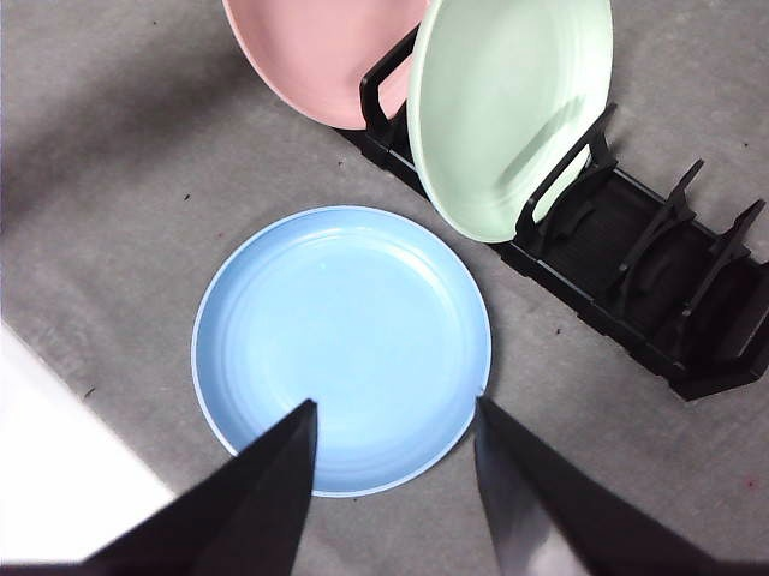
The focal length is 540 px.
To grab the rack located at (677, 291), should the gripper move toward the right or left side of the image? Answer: right
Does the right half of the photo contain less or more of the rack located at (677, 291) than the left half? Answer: more
